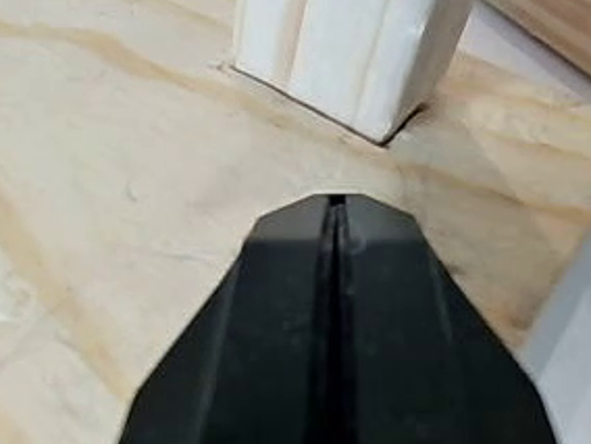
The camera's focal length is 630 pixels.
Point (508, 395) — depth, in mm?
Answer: 61
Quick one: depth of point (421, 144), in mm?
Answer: 116
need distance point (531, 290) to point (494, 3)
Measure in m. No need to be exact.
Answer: 0.12
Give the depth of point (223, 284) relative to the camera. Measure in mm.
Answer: 78
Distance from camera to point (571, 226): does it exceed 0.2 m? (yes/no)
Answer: No
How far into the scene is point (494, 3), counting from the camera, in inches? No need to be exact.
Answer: 7
